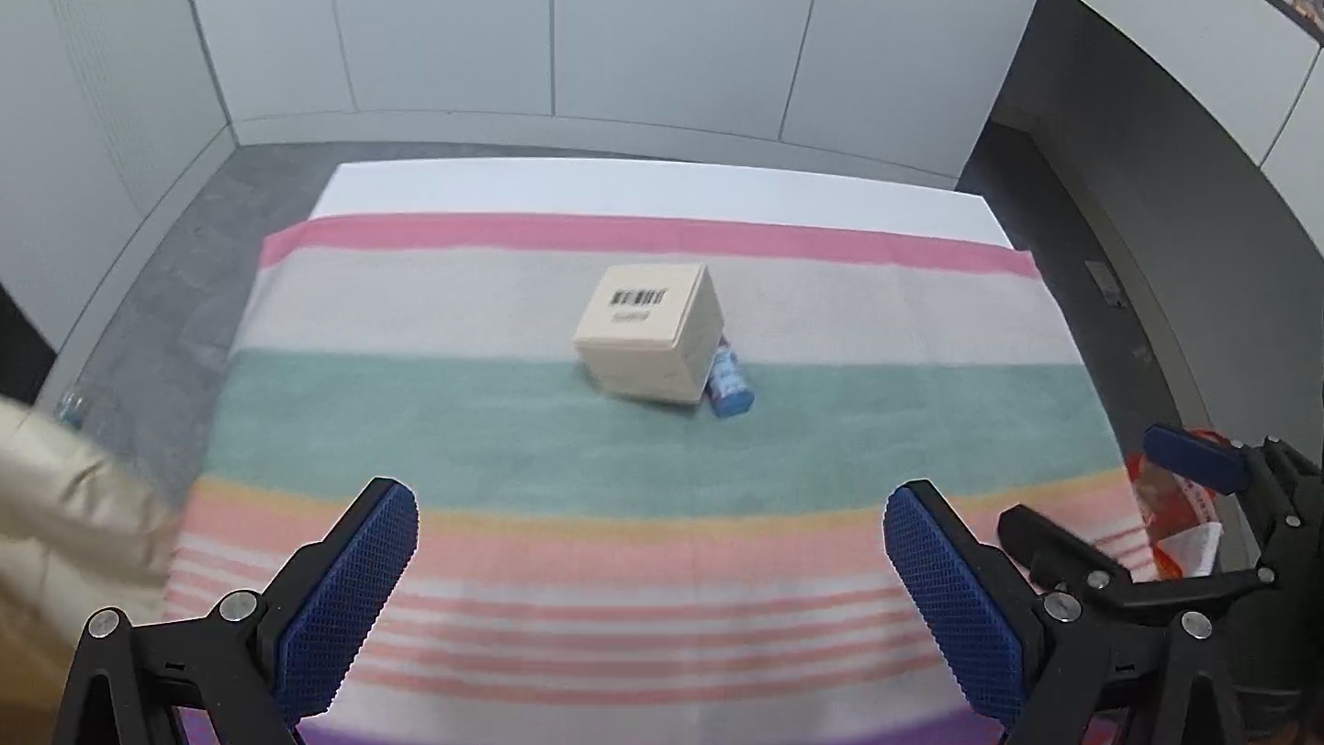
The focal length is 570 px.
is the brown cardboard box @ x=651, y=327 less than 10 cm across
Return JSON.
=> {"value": true}
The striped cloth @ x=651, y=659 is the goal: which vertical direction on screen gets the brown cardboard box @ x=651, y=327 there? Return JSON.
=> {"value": "down"}
